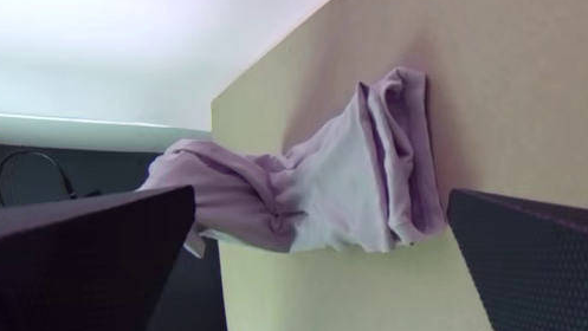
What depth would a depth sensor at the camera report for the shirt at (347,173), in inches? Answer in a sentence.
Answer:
The depth of the shirt at (347,173) is 18.7 inches.
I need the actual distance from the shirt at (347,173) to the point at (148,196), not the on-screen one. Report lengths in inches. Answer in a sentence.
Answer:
As the crow flies, the shirt at (347,173) to the point at (148,196) is 15.7 inches.
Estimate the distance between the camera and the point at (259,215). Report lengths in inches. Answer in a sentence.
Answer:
The range from the camera to the point at (259,215) is 22.4 inches.
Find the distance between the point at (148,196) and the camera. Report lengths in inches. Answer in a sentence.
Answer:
The distance from the camera to the point at (148,196) is 3.4 inches.
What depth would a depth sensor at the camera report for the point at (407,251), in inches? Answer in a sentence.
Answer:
The range from the camera to the point at (407,251) is 16.5 inches.
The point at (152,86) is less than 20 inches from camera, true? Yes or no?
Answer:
no
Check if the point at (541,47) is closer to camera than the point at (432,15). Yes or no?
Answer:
yes
